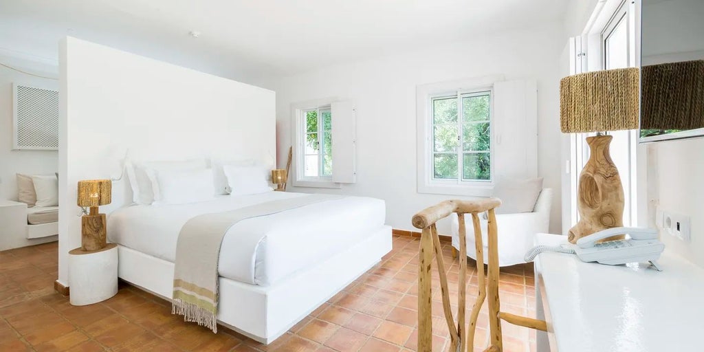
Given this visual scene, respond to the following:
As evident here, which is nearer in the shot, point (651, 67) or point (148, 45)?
point (651, 67)

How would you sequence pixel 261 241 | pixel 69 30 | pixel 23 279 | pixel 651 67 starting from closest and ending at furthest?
pixel 651 67, pixel 261 241, pixel 23 279, pixel 69 30

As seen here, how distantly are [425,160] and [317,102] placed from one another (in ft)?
7.24

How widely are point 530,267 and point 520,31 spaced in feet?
9.06

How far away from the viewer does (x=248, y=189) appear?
3662 mm

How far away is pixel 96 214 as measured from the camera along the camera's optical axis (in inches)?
94.5

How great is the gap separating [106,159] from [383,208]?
276 cm

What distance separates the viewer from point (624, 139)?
2.01 metres

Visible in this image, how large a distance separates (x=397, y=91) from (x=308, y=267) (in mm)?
3135

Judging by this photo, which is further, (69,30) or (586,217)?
(69,30)

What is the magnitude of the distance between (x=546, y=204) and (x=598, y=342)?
9.56 feet

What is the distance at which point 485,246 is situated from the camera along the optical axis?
281 centimetres

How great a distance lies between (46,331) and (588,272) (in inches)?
119

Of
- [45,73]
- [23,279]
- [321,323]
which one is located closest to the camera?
[321,323]

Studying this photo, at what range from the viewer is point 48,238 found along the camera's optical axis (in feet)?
12.9

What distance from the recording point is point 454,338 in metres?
0.83

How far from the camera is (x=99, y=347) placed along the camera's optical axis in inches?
68.9

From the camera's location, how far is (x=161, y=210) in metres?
2.52

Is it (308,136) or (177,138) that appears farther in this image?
(308,136)

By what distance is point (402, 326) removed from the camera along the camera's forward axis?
1987 millimetres

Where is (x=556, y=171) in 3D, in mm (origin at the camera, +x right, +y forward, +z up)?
(2365, 3344, 52)

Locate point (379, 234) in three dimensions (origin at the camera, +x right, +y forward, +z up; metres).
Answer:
(0.29, 2.96, -0.59)

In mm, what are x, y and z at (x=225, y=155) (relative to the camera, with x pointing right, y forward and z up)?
(-1746, 3980, 289)
